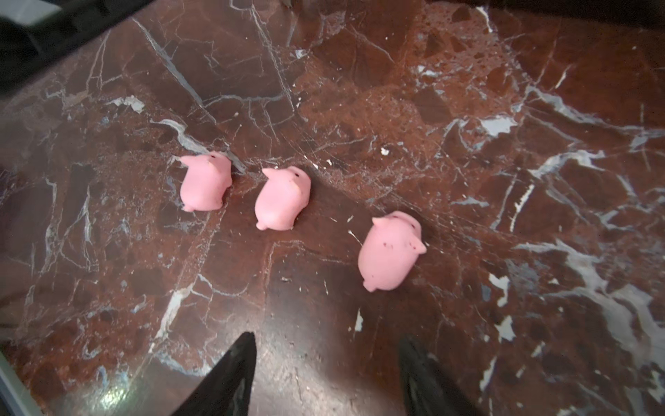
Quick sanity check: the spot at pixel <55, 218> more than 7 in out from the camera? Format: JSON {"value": true}
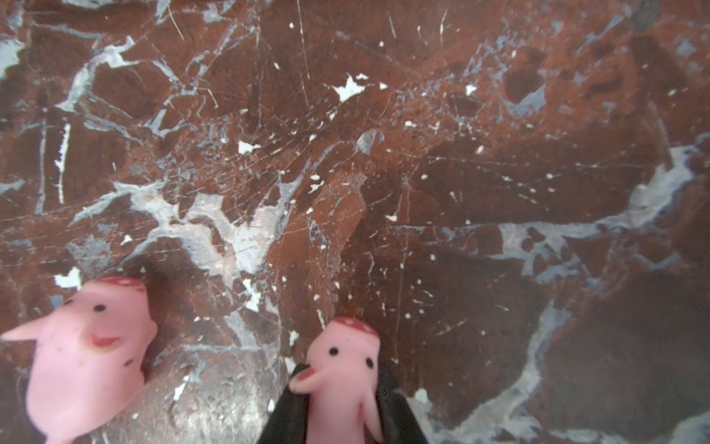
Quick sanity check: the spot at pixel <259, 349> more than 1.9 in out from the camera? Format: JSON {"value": true}
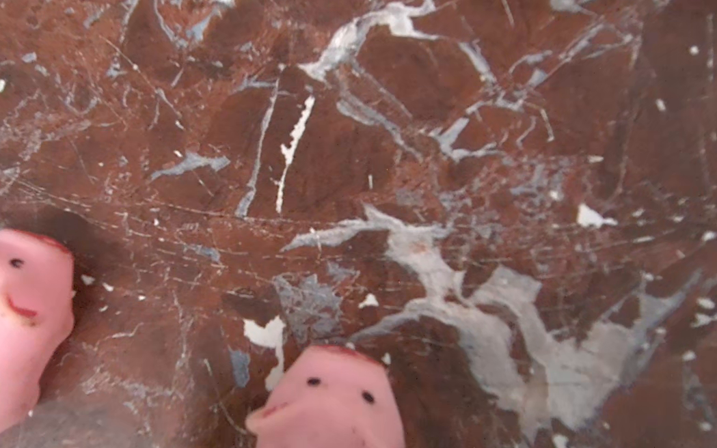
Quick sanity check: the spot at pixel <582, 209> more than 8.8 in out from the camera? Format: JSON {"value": false}
